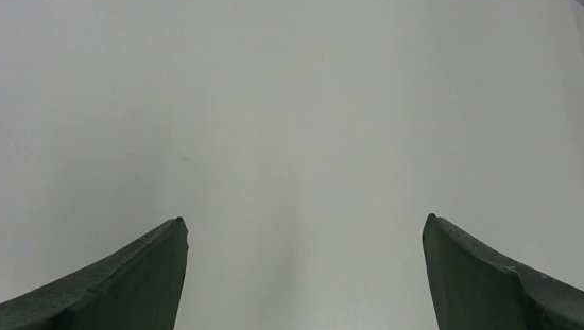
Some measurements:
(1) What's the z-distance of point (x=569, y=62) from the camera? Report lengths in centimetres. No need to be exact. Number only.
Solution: 60
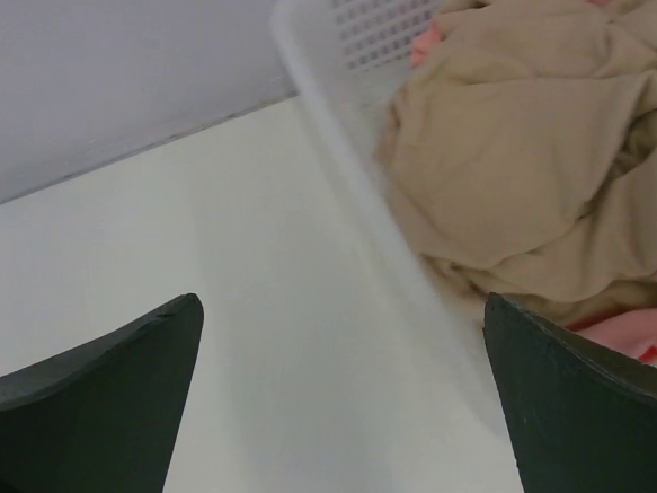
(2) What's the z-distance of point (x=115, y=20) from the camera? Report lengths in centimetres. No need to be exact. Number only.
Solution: 36
